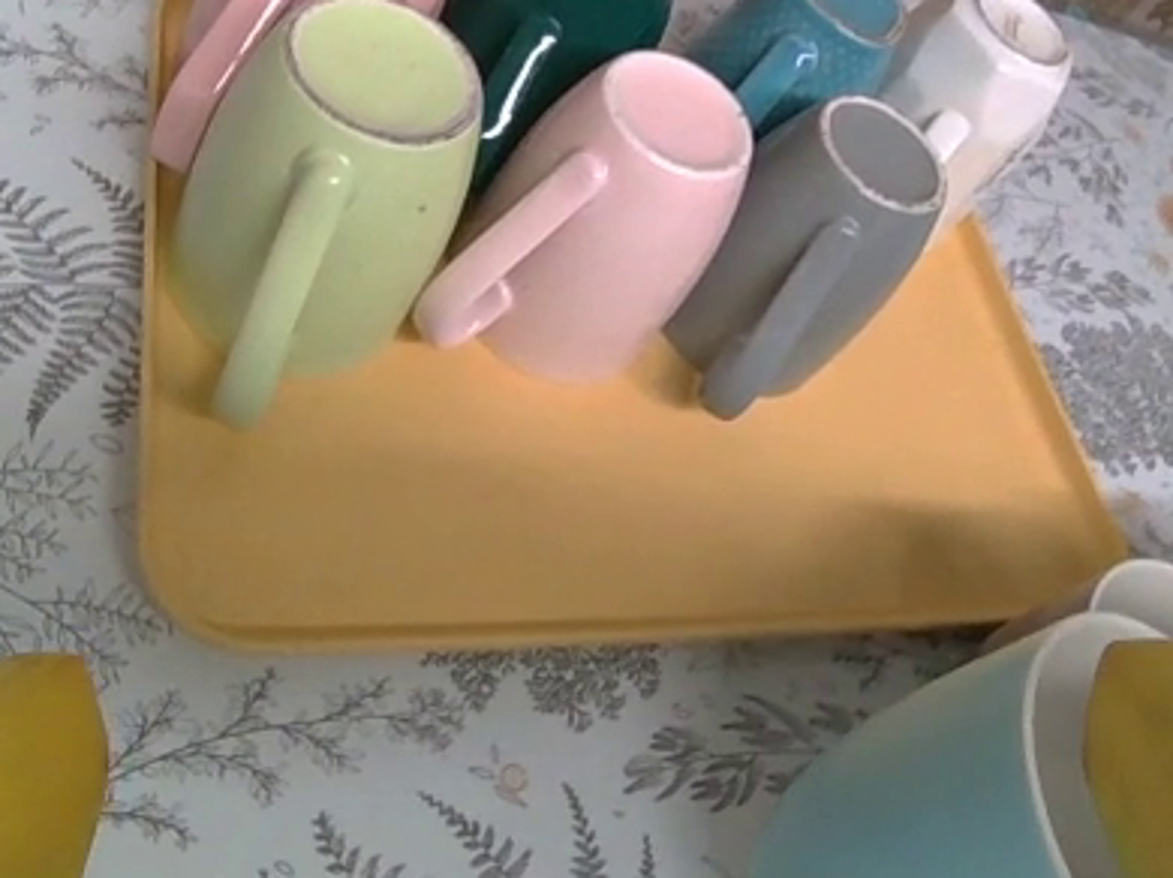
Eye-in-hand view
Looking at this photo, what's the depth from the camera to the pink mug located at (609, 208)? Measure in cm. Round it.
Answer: Roughly 36 centimeters
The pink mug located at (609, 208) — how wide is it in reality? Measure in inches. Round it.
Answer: Roughly 3 inches
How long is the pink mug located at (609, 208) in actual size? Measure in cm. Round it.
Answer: Roughly 12 centimeters
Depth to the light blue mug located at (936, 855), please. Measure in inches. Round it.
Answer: Roughly 10 inches
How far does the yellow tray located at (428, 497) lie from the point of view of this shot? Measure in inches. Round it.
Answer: Roughly 15 inches
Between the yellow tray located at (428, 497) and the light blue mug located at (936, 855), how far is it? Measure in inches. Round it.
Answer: Roughly 7 inches
